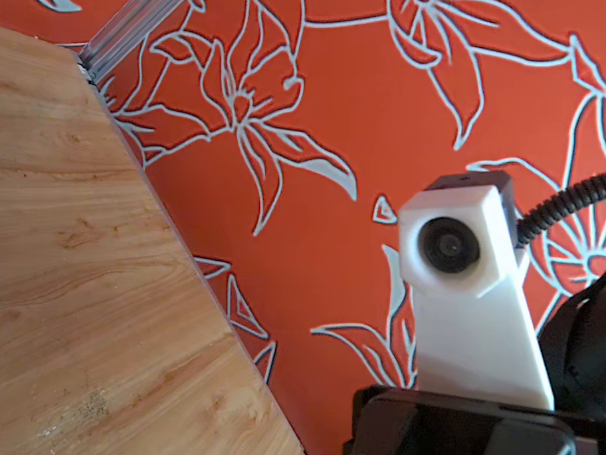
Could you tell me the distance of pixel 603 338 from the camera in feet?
0.63

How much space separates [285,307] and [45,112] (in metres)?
0.40

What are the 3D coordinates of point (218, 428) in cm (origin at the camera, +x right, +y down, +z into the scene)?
(-9.1, 21.0, 51.2)

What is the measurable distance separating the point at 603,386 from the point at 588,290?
1.82 inches

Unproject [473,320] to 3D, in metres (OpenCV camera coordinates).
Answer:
(0.058, 0.029, 0.147)

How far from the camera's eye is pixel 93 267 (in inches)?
19.34

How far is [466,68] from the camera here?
1.888 ft

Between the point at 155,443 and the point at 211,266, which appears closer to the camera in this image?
the point at 155,443

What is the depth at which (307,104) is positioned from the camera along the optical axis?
65.2cm

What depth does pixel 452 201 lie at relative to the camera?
141 millimetres

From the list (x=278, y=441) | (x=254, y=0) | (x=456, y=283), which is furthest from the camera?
(x=254, y=0)

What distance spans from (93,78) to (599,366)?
76.7 centimetres

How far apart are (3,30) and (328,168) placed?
434 millimetres

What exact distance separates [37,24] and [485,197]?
2.267ft

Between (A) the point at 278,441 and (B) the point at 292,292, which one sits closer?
(A) the point at 278,441

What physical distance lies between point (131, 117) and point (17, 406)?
494mm

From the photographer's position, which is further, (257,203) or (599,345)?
(257,203)

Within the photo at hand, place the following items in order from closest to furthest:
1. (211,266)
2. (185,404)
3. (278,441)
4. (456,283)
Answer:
1. (456,283)
2. (185,404)
3. (278,441)
4. (211,266)

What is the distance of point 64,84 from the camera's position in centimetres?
62.1

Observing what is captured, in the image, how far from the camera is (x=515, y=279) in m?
0.14

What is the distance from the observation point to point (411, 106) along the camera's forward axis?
1.980 feet

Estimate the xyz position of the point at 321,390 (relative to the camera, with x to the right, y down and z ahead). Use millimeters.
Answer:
(33, 232, 687)

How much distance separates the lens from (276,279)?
0.69 m
